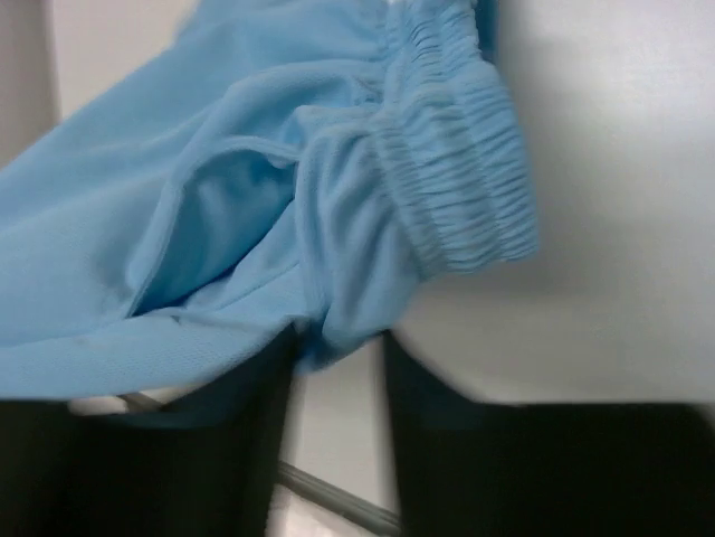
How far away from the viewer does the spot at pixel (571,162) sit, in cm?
Approximately 29.1 centimeters.
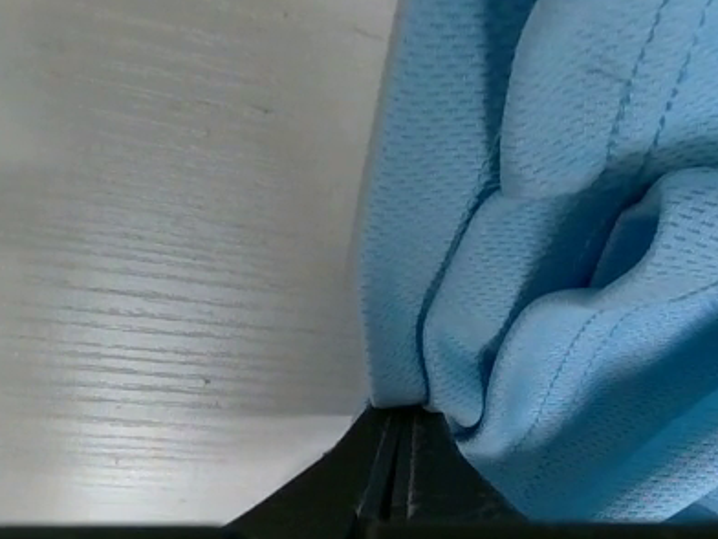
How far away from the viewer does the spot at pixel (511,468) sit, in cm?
Approximately 14.8 centimeters.
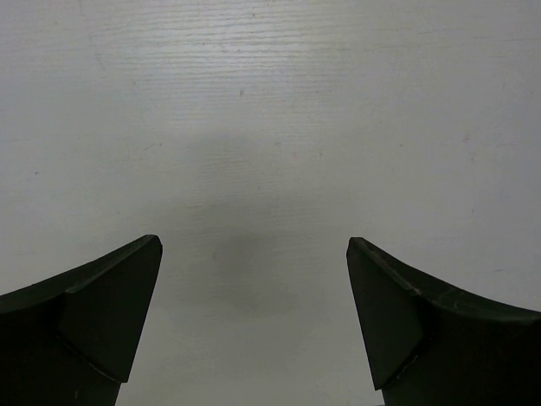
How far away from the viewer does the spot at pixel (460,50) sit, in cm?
Approximately 30.2 centimeters.
